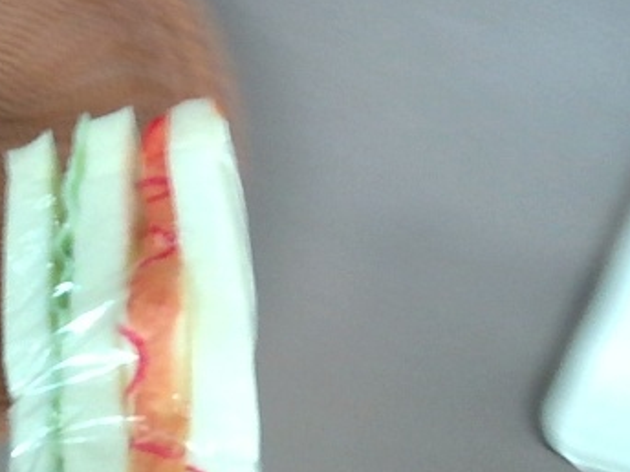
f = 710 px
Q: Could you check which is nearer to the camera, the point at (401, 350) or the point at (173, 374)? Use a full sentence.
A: Looking at the point at (401, 350) and the point at (173, 374), what sits nearer the lens is the point at (173, 374).
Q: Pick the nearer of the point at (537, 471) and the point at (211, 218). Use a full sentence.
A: Comparing the point at (537, 471) and the point at (211, 218), the smaller distance from the camera belongs to the point at (211, 218).
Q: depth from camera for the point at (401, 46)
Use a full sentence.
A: The point at (401, 46) sits 379 mm from the camera.
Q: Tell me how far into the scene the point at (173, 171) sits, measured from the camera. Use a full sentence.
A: The camera sees the point at (173, 171) at a depth of 120 mm.
